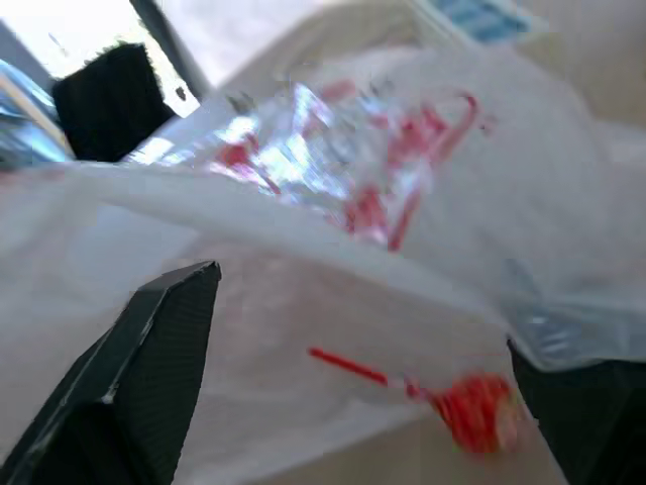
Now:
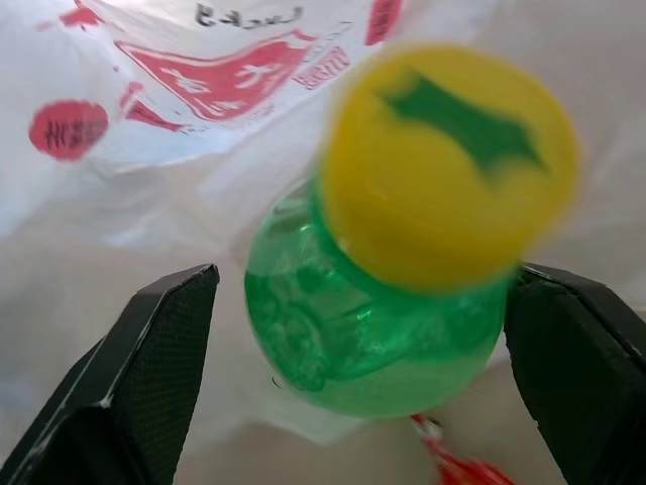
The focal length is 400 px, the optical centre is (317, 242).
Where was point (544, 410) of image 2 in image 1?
on the gripper
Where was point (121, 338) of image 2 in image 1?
on the gripper
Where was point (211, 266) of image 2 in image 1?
on the gripper
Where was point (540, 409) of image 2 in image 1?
on the gripper
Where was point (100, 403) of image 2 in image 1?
on the gripper
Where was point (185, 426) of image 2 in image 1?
on the gripper
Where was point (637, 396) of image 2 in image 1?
on the gripper
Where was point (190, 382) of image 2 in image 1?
on the gripper
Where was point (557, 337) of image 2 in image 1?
on the gripper
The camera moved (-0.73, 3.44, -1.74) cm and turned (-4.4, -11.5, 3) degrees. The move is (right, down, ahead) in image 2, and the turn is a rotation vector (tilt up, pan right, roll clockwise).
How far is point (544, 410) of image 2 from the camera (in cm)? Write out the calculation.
Same point in image 1: it moves with the camera, so can't triangulate
Estimated depth ≈ 7.8 cm
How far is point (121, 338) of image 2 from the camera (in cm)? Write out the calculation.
Same point in image 1: it moves with the camera, so can't triangulate
Estimated depth ≈ 6.5 cm
